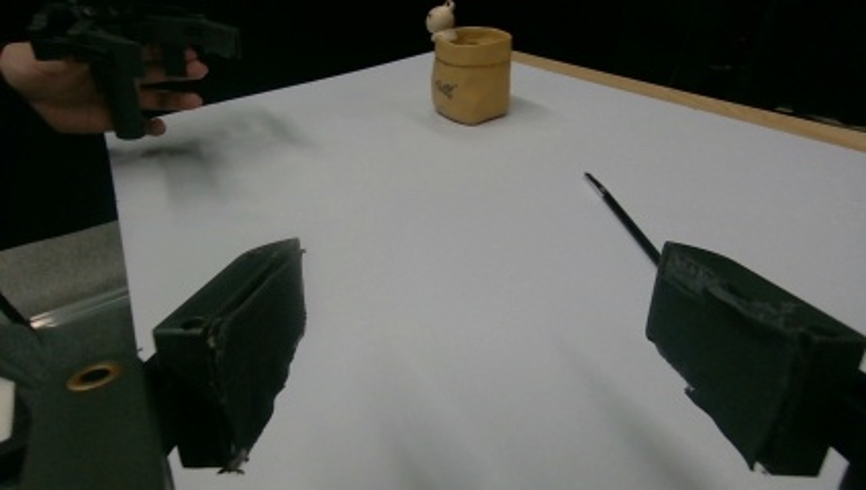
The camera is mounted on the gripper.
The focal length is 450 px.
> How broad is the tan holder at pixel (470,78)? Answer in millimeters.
74 mm.
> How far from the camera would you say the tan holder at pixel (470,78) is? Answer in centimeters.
41.6 cm.
